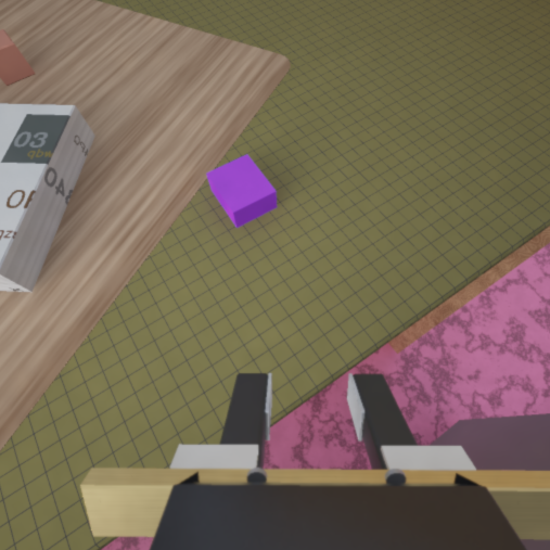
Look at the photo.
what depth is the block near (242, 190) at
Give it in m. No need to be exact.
approximately 0.20 m
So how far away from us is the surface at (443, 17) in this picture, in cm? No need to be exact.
approximately 30 cm
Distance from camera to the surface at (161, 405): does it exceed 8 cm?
yes
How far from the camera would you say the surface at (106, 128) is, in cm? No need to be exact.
approximately 25 cm
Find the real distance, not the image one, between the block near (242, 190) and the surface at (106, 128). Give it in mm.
approximately 132 mm
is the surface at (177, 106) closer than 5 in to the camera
no
